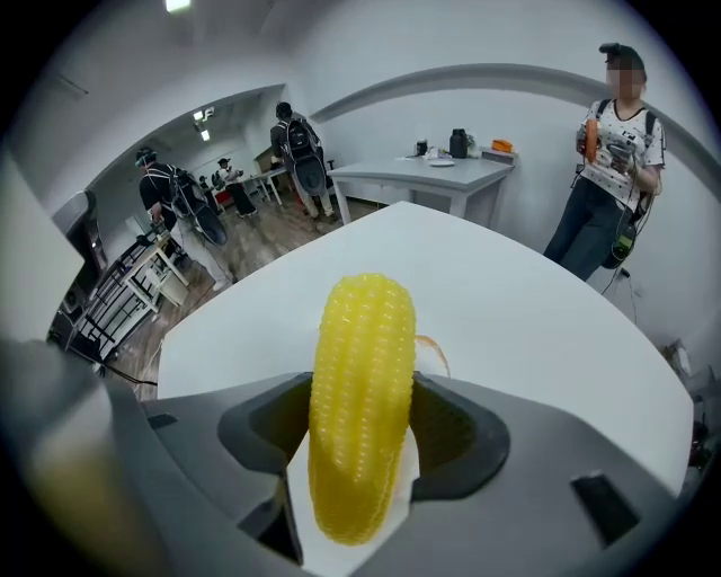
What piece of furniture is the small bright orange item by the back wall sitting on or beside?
The table against the wall

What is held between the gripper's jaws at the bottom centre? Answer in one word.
Corn

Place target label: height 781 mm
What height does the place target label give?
The label gives a height of 781 mm.

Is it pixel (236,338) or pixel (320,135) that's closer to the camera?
Pixel (236,338)

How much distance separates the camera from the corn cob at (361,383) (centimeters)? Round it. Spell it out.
Seven centimetres

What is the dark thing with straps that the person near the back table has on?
A backpack

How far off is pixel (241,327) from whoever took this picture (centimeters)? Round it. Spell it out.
Twenty-two centimetres

